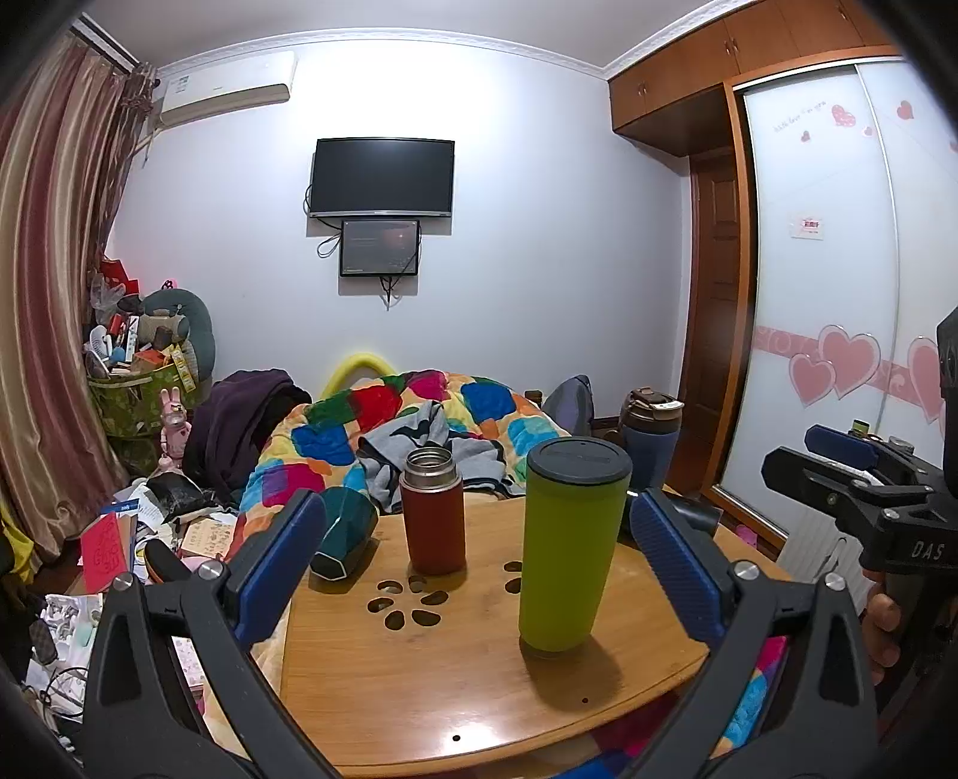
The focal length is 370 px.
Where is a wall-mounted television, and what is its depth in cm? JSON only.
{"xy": [382, 177], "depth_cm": 162.8}
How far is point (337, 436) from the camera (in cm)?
88.9
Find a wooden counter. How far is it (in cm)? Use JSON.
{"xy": [467, 678], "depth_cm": 22.4}
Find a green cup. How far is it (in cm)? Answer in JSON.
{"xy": [569, 546], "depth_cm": 20.2}
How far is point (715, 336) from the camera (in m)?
2.150
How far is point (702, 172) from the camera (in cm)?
197.5
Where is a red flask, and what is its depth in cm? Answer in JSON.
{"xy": [434, 519], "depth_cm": 32.7}
